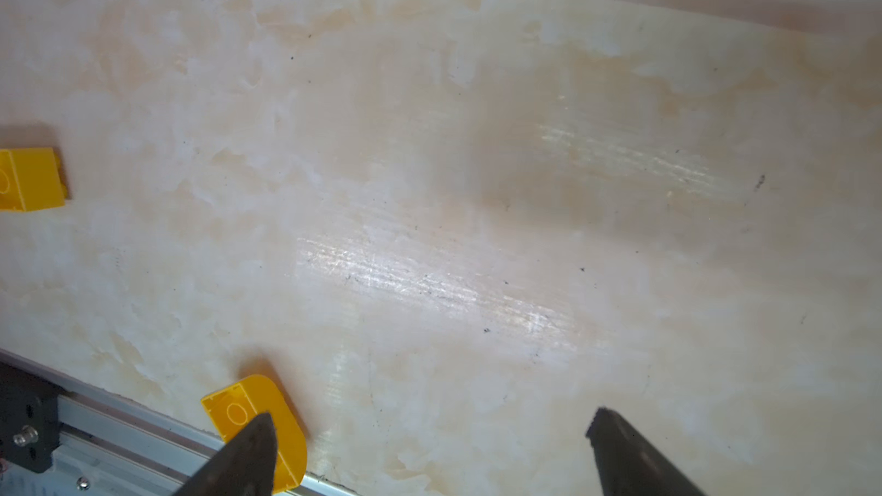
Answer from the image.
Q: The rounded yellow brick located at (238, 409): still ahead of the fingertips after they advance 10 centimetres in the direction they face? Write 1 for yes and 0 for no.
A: 0
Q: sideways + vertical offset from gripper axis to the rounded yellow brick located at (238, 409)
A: Move the gripper 10.5 centimetres left and 8.8 centimetres down.
